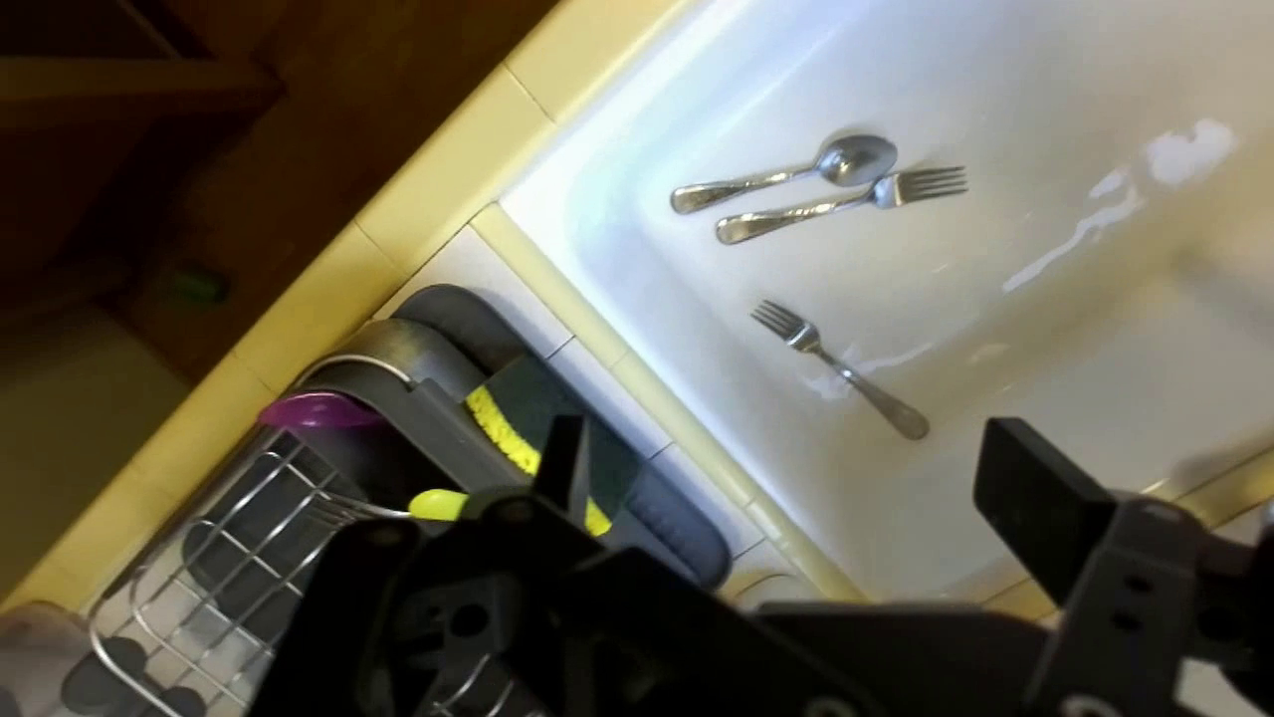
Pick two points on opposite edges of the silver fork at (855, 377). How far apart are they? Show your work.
Physical size: about 20.4 cm
Opposite edges: (761, 304), (926, 433)
Apparent size = sqrt((926 - 761)^2 + (433 - 304)^2) = 209 px
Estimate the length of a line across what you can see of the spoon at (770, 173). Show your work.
Physical size: about 18.7 cm
Opposite edges: (676, 189), (897, 153)
Apparent size = sqrt((897 - 676)^2 + (189 - 153)^2) = 224 px
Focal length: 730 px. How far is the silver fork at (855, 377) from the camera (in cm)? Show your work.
Distance from the camera = focal length * physical size / apparent size = 730 * 20.4 / 209 = 71.3 cm
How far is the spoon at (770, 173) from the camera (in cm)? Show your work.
Distance from the camera = focal length * physical size / apparent size = 730 * 18.7 / 224 = 60.9 cm
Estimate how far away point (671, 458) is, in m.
0.546
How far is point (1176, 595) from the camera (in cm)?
8.9
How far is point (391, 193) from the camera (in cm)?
49.8
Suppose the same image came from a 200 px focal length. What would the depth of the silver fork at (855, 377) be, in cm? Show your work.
Distance from the camera = focal length * physical size / apparent size = 200 * 20.4 / 209 = 19.5 cm
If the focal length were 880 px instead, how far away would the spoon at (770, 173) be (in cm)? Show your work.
Distance from the camera = focal length * physical size / apparent size = 880 * 18.7 / 224 = 73.5 cm
